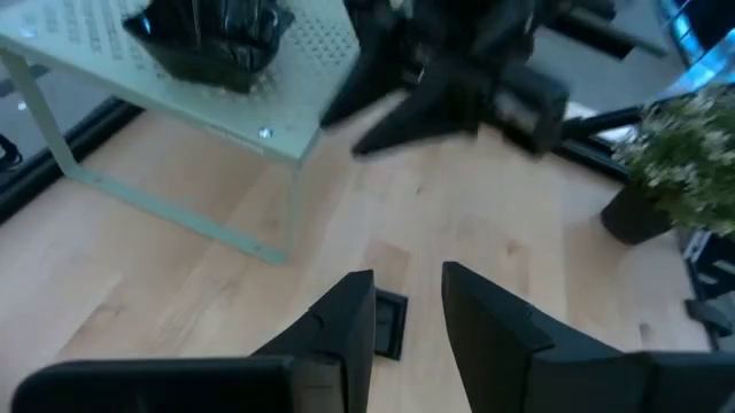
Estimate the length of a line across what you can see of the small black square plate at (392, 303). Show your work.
Actual size ≈ 6.0 cm
Opposite edges: (384, 356), (392, 293)
Size in the image = √((392 - 384)² + (356 - 293)²) = 64 px
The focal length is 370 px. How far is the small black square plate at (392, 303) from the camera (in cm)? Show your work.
Depth = focal length · actual size / size in the image = 370 · 6.0 / 64 = 34.7 cm
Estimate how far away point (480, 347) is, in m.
0.077
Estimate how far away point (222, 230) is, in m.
0.365
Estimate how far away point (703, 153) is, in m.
0.362
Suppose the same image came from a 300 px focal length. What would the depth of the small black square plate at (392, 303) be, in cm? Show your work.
Depth = focal length · actual size / size in the image = 300 · 6.0 / 64 = 28.1 cm
